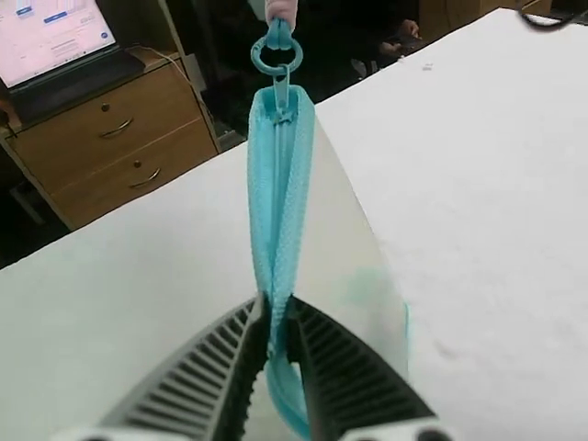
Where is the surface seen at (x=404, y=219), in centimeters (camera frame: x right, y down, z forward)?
(9.7, -0.1, 36.4)

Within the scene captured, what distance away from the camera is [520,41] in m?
0.521

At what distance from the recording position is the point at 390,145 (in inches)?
17.20

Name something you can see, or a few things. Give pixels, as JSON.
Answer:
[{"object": "pouch", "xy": [345, 239]}]

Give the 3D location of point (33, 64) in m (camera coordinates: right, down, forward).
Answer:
(-0.746, -0.444, 1.186)

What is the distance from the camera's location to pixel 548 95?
1.450 ft

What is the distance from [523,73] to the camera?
0.476m

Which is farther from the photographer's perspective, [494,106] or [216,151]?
[216,151]

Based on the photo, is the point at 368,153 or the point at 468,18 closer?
the point at 368,153

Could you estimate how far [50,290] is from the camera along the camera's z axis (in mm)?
395

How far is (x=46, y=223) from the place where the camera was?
1.596 m

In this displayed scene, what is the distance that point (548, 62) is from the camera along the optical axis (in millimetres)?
480

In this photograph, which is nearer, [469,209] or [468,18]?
[469,209]

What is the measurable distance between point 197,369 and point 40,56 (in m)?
1.395

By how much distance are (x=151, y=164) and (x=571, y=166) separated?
1.205 meters

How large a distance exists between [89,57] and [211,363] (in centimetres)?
141.5

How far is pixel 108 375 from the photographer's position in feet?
1.056

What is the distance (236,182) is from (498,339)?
0.944 ft
